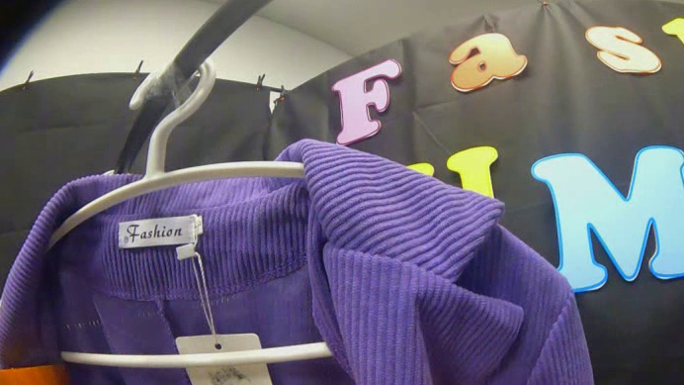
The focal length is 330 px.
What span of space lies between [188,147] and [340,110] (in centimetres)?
76.1

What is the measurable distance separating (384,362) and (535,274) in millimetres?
85

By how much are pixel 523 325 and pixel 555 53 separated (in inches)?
35.59

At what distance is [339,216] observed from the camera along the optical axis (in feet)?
0.42

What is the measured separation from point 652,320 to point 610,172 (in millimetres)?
361

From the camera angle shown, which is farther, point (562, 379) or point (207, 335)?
point (207, 335)

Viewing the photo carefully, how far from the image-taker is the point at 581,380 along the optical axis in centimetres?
9.2

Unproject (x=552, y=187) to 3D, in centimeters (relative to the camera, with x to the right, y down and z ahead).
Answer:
(44.3, -3.4, 57.2)

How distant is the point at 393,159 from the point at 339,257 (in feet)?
2.85

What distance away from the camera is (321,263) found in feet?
0.45

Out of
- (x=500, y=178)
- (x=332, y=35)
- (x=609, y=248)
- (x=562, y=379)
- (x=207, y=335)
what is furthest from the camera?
(x=332, y=35)

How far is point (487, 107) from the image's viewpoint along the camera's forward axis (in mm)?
778

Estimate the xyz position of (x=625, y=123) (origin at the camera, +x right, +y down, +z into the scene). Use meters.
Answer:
(0.602, -0.230, 0.486)

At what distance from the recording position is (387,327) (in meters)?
0.10

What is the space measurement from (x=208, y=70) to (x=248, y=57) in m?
2.44

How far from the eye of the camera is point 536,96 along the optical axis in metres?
0.68

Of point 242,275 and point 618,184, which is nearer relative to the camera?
point 242,275

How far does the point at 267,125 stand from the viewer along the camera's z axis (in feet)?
4.61

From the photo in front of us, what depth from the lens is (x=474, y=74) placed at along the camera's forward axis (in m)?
0.84

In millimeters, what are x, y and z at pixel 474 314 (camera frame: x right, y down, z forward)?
(53, 55, 110)

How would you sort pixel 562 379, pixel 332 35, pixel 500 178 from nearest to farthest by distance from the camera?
pixel 562 379, pixel 500 178, pixel 332 35

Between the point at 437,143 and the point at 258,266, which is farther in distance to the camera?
the point at 437,143

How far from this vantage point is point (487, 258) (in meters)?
0.13
